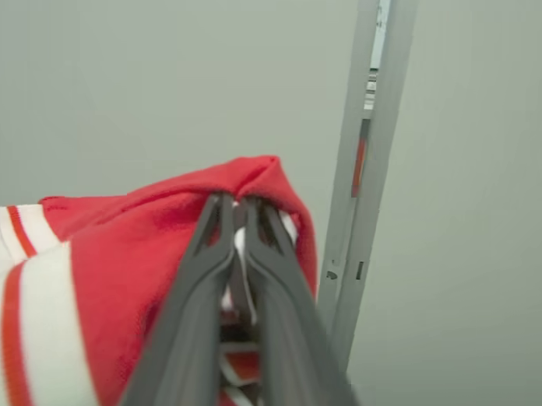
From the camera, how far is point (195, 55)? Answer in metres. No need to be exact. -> About 0.52 m.
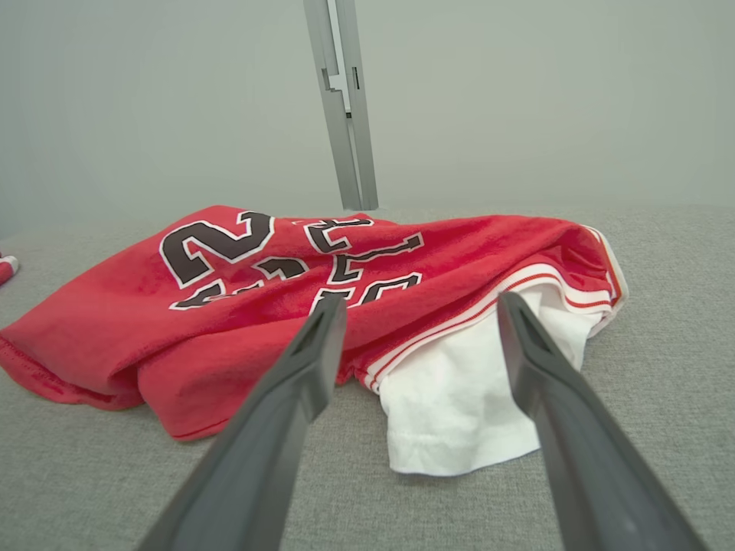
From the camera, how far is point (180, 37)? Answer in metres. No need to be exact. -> About 0.68 m.
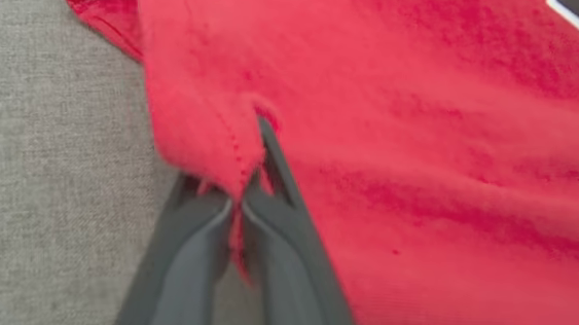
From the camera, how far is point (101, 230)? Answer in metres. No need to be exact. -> About 0.15 m.
